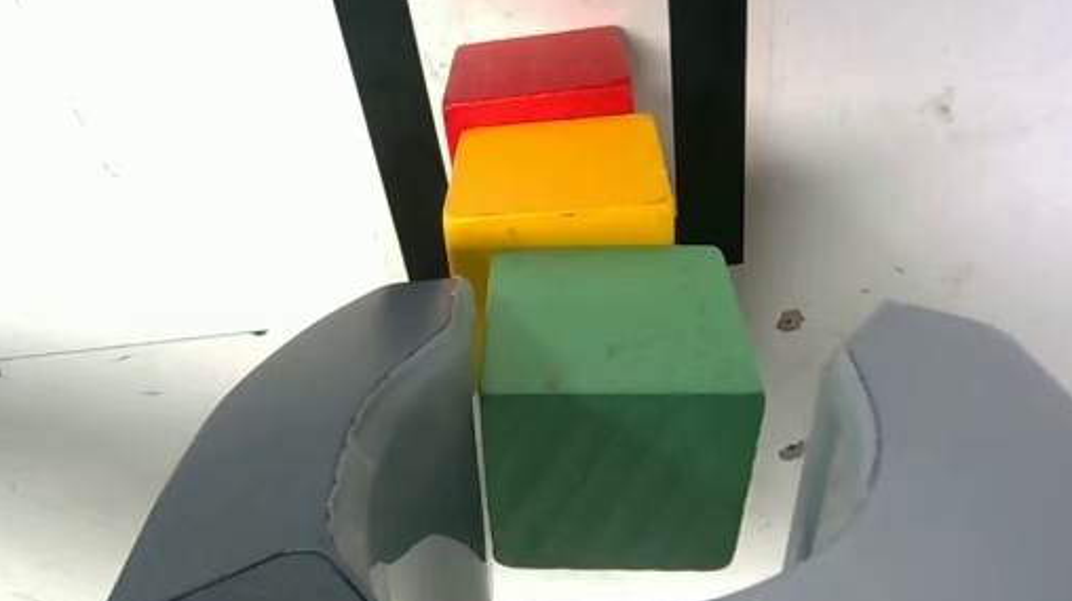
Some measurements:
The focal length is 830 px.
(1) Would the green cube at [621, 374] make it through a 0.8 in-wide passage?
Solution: no
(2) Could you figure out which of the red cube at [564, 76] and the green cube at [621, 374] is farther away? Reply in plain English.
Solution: Of the pair the red cube at [564, 76] and the green cube at [621, 374], the one farther out is the red cube.
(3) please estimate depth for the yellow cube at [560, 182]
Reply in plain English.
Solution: The range from the camera to the yellow cube at [560, 182] is 0.150 m.
